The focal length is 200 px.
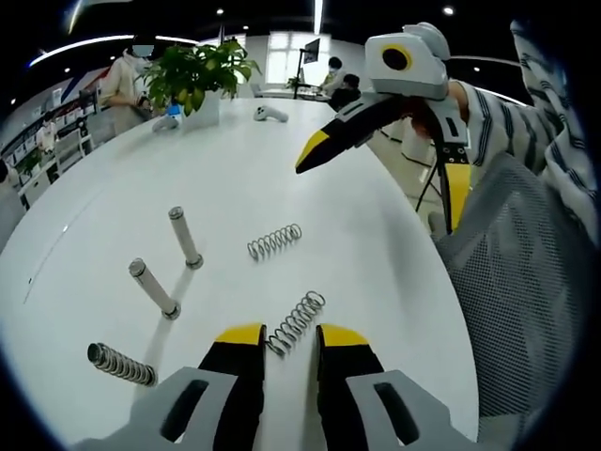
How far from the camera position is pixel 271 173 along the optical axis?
0.300 metres

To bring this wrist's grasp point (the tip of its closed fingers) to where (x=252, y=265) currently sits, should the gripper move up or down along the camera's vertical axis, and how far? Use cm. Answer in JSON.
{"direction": "up", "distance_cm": 3.0}

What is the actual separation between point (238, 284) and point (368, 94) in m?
0.227

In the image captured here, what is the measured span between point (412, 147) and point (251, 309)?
3.590 meters

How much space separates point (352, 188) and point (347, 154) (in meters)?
0.162

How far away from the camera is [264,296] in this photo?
0.485 ft

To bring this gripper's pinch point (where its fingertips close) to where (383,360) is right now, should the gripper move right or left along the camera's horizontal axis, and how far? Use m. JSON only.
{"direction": "right", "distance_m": 0.060}

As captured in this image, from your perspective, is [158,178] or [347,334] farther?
[158,178]

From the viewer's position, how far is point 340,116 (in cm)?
17.5

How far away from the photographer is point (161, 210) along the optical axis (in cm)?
21.4

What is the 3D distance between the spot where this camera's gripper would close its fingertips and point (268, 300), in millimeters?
39

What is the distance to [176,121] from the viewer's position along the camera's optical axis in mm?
573

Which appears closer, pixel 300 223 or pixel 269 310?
pixel 269 310

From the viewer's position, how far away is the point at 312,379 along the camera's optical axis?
0.103 meters

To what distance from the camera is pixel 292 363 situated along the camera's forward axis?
0.111m

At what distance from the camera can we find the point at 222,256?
0.172 meters

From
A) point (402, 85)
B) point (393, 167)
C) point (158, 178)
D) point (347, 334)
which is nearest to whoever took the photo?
point (347, 334)

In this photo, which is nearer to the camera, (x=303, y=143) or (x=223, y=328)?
(x=223, y=328)

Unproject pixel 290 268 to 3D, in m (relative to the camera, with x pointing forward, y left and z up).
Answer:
(0.170, 0.004, -0.030)

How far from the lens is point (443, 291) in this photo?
157 mm

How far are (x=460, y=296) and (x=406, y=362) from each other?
140 mm

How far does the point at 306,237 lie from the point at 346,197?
101mm

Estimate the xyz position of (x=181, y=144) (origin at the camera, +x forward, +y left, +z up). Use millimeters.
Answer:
(418, 295, 231)

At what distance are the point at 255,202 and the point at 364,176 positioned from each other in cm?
20.2

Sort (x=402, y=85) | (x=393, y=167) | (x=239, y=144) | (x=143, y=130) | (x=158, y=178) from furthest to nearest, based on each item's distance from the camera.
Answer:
(x=393, y=167), (x=143, y=130), (x=239, y=144), (x=158, y=178), (x=402, y=85)

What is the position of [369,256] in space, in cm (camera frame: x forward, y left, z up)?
(18.7, -7.4, -2.4)

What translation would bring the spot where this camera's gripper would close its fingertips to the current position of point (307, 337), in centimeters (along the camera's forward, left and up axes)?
(1.0, -0.5, -1.5)
